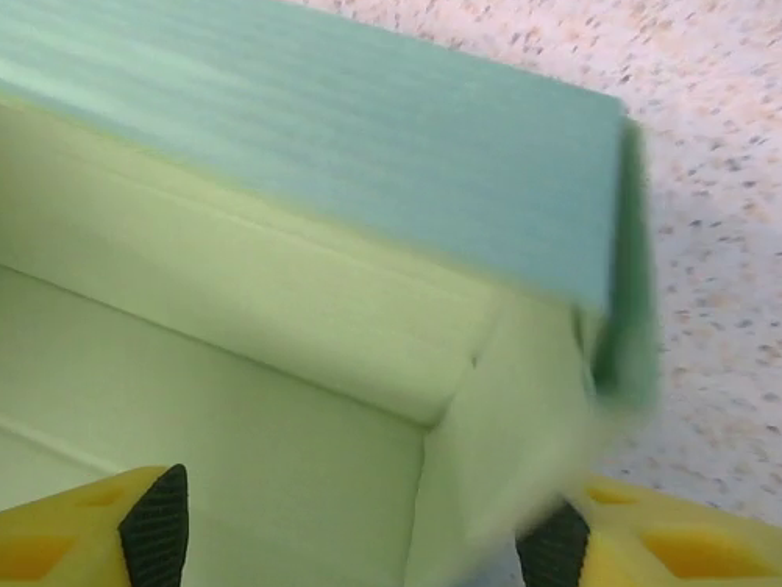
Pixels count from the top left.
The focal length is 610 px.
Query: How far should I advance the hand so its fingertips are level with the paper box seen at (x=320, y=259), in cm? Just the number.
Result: 3.8
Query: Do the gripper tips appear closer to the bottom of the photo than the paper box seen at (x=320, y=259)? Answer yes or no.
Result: Yes
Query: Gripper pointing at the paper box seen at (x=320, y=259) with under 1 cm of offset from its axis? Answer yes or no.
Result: No
